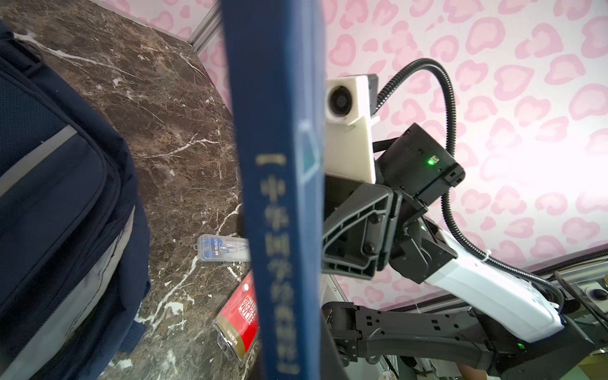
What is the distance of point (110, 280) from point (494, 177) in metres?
0.773

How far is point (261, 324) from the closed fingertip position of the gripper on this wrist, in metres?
0.051

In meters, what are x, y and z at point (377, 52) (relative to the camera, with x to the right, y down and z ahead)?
(0.210, -0.330, 0.546)

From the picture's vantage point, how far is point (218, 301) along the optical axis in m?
0.354

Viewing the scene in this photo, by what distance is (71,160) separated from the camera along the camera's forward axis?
0.227m

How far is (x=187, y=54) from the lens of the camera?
1.942 ft

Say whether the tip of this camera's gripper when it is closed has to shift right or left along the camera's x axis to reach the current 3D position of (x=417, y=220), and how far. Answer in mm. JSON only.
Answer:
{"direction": "right", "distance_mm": 140}

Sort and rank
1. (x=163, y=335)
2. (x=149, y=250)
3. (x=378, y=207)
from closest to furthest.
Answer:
(x=378, y=207), (x=163, y=335), (x=149, y=250)

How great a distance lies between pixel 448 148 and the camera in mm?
224

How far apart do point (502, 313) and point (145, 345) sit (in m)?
0.436

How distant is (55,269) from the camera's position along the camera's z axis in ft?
0.596

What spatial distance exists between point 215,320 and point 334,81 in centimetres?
35.3

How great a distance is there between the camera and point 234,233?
1.469 feet

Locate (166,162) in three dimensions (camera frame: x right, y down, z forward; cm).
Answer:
(-23.6, -4.6, 38.6)

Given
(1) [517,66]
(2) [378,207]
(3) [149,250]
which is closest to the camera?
(2) [378,207]

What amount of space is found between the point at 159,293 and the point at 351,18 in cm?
68.3

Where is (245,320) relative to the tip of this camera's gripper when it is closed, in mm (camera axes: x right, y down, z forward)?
(-88, 162, 276)

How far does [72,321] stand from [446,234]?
396mm

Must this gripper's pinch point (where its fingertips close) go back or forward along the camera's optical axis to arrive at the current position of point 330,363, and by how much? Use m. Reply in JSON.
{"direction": "back", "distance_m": 0.034}

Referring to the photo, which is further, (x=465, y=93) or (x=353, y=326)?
(x=465, y=93)

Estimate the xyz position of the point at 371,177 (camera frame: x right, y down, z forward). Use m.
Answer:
(0.061, -0.009, 0.174)

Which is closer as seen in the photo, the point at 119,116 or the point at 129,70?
the point at 119,116

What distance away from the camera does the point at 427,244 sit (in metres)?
0.245

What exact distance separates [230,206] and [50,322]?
31.5cm

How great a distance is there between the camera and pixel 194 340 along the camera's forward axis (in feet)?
0.982

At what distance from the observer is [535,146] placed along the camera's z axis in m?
0.497
